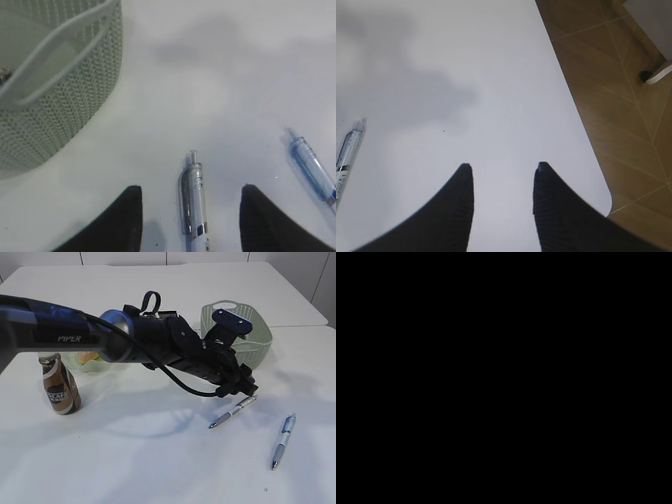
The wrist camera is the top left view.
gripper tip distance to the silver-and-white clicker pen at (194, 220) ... 7.4 centimetres
